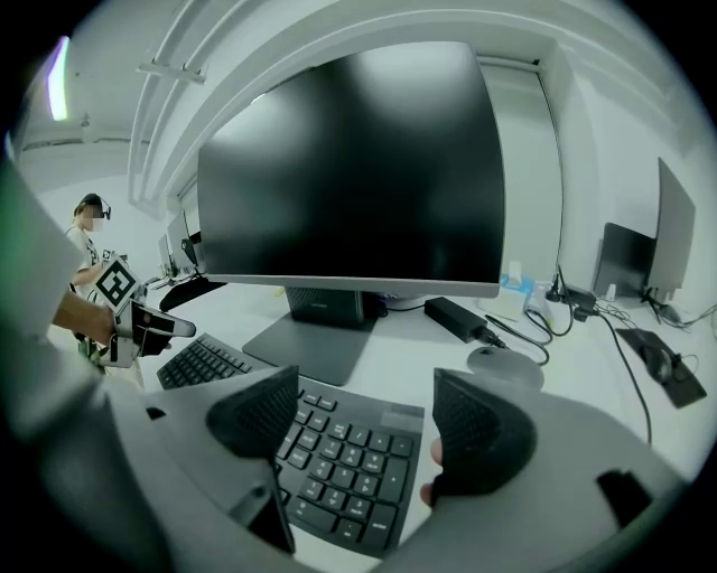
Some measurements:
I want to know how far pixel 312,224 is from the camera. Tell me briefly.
About 0.199 m from the camera.
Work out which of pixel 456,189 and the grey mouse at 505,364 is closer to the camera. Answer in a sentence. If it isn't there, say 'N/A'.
Pixel 456,189 is closer to the camera.
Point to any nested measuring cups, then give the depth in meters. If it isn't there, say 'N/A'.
N/A
